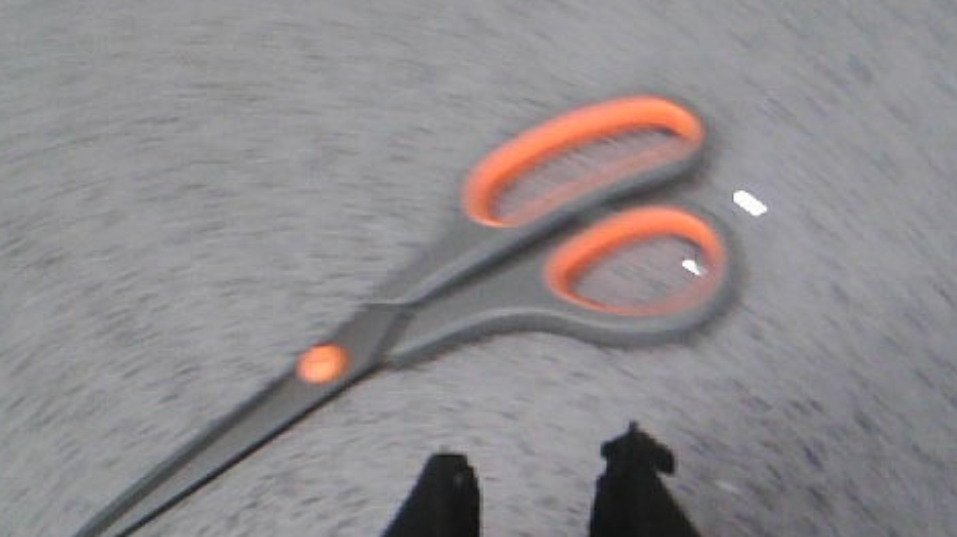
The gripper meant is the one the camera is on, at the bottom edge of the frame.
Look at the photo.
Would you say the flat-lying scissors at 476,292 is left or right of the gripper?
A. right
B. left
B. left
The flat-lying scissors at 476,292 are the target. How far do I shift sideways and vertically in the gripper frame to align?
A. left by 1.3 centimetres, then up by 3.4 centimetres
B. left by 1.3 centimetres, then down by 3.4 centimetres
B. left by 1.3 centimetres, then down by 3.4 centimetres
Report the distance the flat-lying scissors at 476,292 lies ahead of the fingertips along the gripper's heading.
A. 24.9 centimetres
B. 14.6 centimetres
B. 14.6 centimetres
